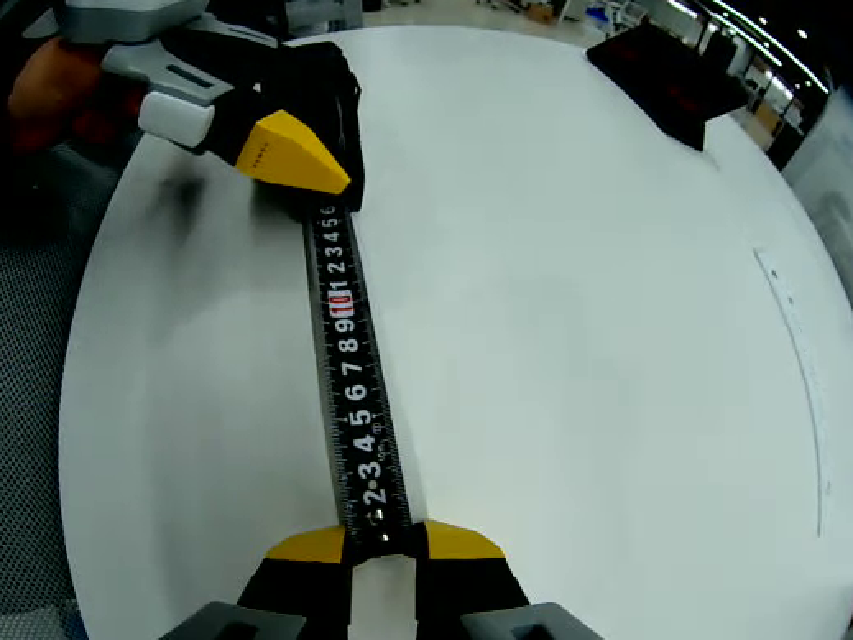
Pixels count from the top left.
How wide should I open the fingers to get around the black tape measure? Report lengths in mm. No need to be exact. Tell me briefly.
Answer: 23 millimetres or so.
